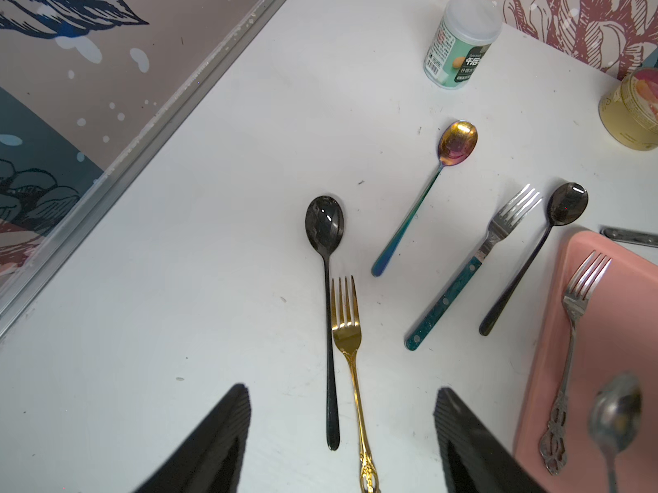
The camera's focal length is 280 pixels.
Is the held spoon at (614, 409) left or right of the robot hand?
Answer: Relative to the gripper, the held spoon at (614, 409) is on the right.
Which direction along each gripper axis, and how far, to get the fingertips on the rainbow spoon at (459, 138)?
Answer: In gripper coordinates, the offset from the fingertips to the rainbow spoon at (459, 138) is 13.5 cm to the right, 4.2 cm up and 27.8 cm forward.
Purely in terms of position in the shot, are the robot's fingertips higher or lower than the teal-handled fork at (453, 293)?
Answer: In the shot, the robot's fingertips appear lower than the teal-handled fork at (453, 293).
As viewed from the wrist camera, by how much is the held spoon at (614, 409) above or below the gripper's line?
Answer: Relative to where the jaws point in the wrist view, the held spoon at (614, 409) is 8.5 cm down.
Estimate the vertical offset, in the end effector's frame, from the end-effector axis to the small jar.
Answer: According to the wrist camera, the small jar sits relative to the claw's center line at 13.1 cm up.
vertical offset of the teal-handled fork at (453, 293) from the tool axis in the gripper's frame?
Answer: The TCP, moving up or down in the gripper's frame to center on the teal-handled fork at (453, 293), needs to go 8.1 cm down.
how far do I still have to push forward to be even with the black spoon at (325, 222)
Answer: Measured along the approach axis, the fingertips are short of the black spoon at (325, 222) by 18.8 cm.
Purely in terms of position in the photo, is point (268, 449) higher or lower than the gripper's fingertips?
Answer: Point (268, 449) is lower in the photo.
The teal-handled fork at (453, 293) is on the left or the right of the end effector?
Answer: Measured against the claw, the teal-handled fork at (453, 293) lies right.
